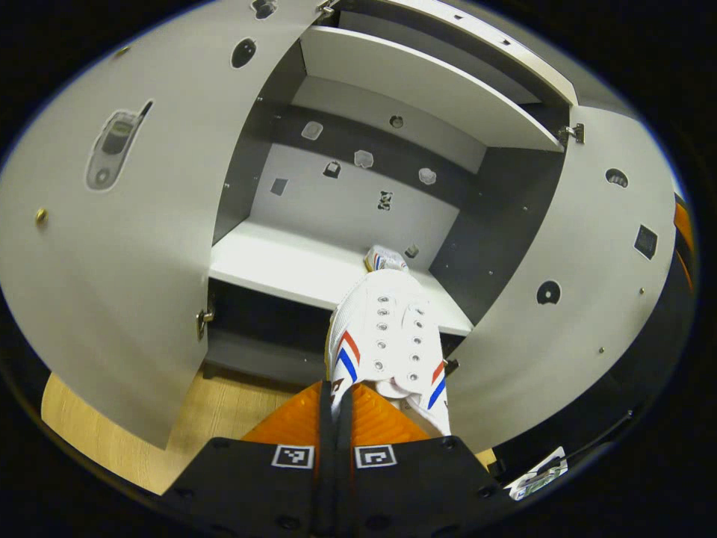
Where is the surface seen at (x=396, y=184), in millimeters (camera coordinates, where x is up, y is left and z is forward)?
(216, -91, 511)

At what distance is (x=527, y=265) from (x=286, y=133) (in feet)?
1.796

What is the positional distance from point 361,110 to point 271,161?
0.232 metres

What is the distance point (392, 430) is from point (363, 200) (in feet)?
1.670

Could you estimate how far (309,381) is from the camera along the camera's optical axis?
0.415m

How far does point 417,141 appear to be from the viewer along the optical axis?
1.503ft

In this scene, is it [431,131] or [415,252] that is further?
[415,252]

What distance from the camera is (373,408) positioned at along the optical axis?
0.091 meters

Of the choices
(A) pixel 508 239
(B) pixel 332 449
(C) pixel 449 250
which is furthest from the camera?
(C) pixel 449 250

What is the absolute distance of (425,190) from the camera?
52.6 centimetres

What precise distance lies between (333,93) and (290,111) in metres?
0.103

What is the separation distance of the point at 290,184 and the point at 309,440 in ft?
1.680

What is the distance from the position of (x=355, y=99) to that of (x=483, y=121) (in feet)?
0.892

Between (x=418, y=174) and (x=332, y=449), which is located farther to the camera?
(x=418, y=174)

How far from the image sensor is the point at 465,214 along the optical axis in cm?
54.5

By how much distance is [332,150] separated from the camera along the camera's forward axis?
0.448 meters

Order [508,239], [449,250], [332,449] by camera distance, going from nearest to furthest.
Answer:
1. [332,449]
2. [508,239]
3. [449,250]

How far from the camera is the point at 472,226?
51.6 centimetres

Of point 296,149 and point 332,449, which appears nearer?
point 332,449

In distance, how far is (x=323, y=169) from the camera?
0.469 metres

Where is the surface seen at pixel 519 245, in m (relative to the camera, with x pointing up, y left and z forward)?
(0.049, -0.305, 0.375)

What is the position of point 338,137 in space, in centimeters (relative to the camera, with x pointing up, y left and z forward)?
(31.4, 3.5, 43.4)

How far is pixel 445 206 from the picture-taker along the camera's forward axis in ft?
1.821
